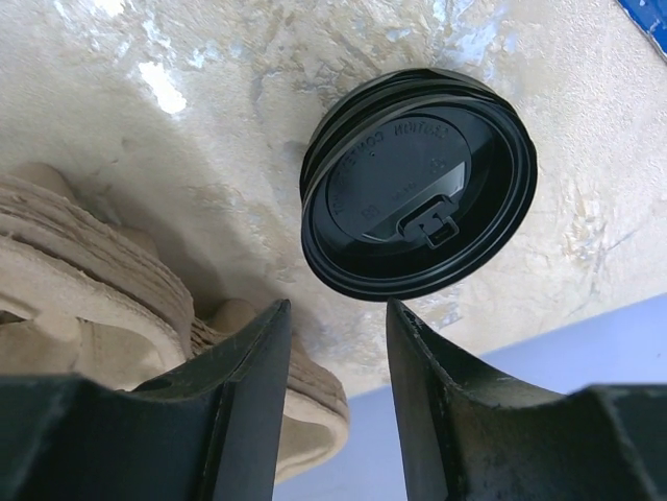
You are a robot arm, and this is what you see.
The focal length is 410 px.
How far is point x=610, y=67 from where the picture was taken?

6.8 inches

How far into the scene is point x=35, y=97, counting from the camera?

5.6 inches

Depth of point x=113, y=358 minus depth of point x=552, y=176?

-1.7 inches

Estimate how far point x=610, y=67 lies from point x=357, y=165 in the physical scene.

4.8 inches

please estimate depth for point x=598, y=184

8.5 inches

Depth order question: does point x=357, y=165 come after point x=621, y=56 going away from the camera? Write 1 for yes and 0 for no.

0

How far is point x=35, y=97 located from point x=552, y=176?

8.9 inches

